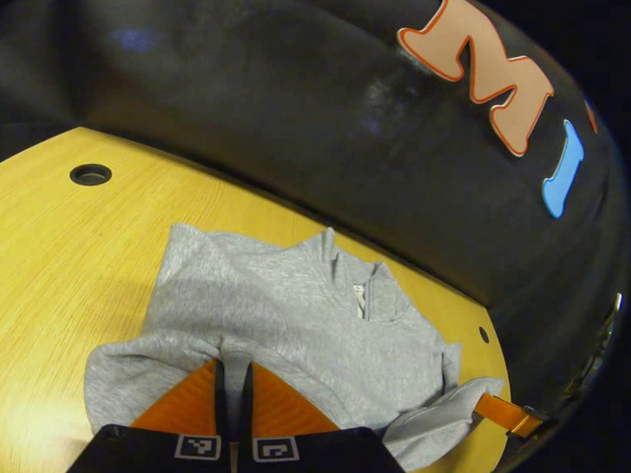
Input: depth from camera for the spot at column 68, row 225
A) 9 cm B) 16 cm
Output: B
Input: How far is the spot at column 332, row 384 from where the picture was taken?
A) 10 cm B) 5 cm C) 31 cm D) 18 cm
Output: D
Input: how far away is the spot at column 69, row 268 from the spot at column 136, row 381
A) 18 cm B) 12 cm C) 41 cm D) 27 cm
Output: B
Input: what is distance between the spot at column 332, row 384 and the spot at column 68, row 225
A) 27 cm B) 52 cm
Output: A
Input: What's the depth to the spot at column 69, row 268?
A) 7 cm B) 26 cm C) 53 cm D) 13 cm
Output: D
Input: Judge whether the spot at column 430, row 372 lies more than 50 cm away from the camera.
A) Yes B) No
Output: B
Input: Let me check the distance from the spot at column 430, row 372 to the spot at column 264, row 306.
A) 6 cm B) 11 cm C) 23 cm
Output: C
